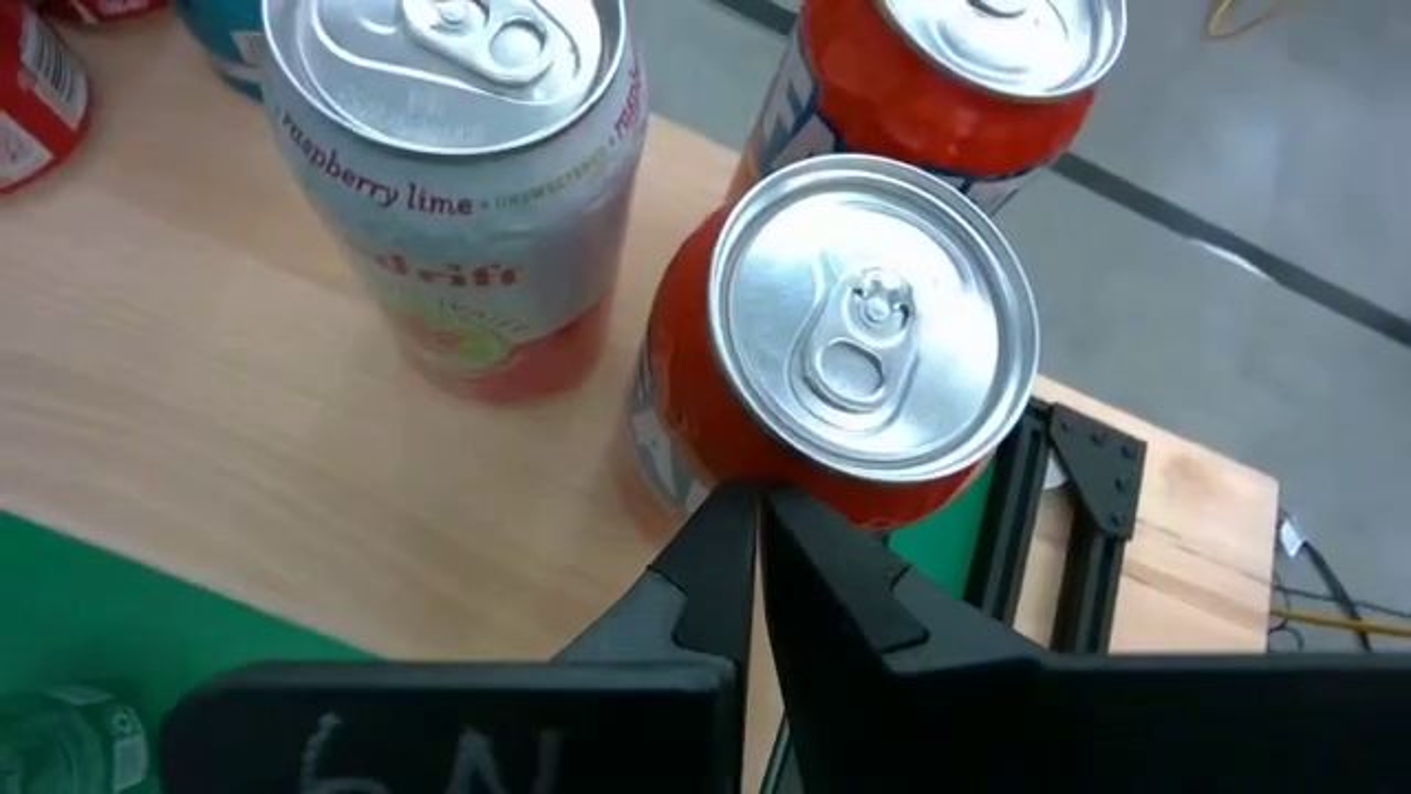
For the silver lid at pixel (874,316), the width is 0.053m.
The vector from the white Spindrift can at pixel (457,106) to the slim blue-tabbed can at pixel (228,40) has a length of 0.148m.
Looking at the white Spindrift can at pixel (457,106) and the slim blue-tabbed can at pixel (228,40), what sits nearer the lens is the white Spindrift can.
